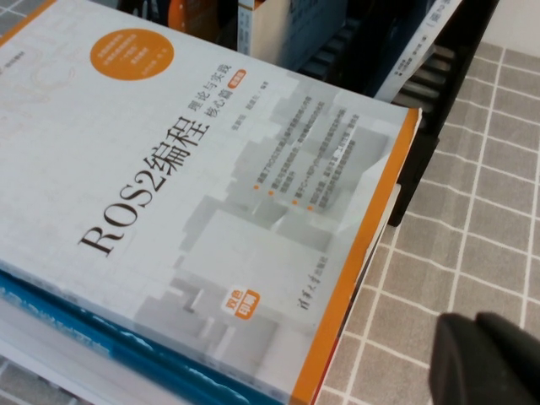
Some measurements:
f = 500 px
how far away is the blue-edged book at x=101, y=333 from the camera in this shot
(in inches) 9.8
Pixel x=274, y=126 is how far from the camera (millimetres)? 297
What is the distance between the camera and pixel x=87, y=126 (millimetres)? 289
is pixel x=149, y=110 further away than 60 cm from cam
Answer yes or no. No.
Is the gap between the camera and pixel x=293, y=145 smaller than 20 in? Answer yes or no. Yes.
